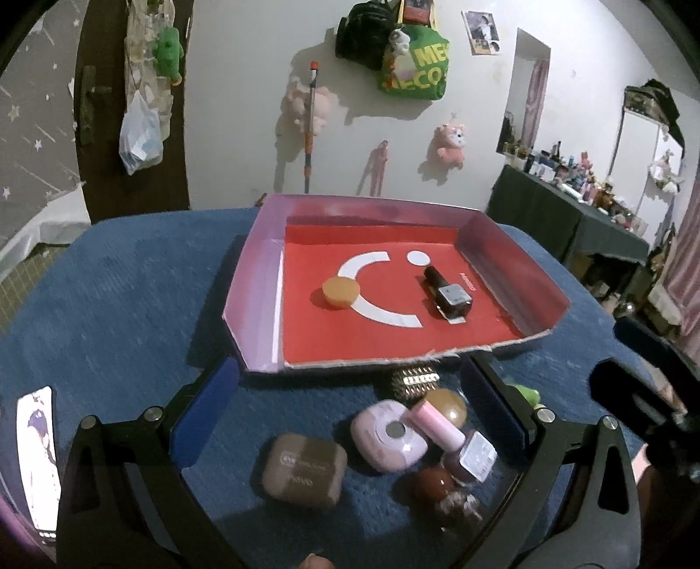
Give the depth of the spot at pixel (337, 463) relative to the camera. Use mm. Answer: 138mm
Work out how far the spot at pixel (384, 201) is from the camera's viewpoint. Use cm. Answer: 35.2cm
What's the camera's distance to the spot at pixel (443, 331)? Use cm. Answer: 26.1cm
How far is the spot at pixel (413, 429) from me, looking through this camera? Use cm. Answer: 15.5cm
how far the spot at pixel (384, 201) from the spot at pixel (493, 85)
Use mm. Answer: 1423mm
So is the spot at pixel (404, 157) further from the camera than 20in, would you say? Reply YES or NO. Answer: YES
